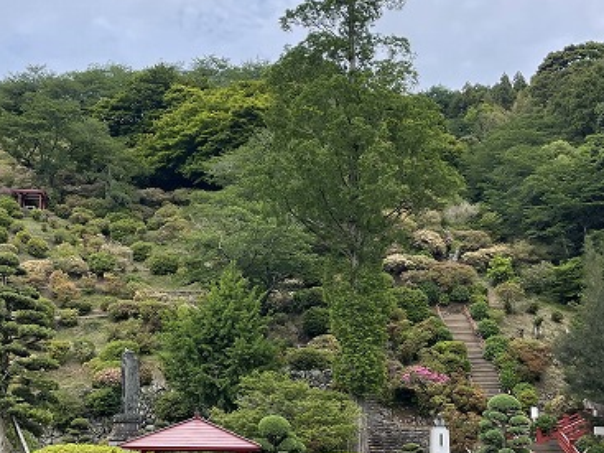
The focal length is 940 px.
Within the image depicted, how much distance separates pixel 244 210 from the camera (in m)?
43.7

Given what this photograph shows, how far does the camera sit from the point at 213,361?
3331 centimetres

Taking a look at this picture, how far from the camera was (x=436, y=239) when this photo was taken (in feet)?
173

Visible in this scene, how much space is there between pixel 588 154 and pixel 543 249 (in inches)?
224

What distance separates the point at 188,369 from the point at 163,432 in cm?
1153

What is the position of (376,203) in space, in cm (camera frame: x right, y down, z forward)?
(246, -74, 3246)

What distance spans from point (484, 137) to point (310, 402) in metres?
39.8

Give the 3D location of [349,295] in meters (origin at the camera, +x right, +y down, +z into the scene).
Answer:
(1.63, 2.39, 32.71)

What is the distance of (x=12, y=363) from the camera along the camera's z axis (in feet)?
77.7

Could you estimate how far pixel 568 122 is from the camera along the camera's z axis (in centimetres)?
6140

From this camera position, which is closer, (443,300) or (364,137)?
(364,137)

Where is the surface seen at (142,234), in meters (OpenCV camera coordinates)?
(-9.37, 0.47, 55.02)

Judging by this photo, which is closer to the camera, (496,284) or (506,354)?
(506,354)

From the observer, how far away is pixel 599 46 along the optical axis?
6793 centimetres

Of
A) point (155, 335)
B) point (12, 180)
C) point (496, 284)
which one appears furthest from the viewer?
point (12, 180)

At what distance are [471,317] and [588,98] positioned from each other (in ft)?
71.5

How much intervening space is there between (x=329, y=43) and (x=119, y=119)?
38.1 m

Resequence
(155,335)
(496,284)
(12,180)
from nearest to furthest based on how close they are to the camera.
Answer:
1. (155,335)
2. (496,284)
3. (12,180)

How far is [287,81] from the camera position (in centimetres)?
3423

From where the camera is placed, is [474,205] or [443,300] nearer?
[443,300]

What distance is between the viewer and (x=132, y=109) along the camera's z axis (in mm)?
69348

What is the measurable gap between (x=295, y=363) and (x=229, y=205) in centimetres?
1159

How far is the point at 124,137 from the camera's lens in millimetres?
67258
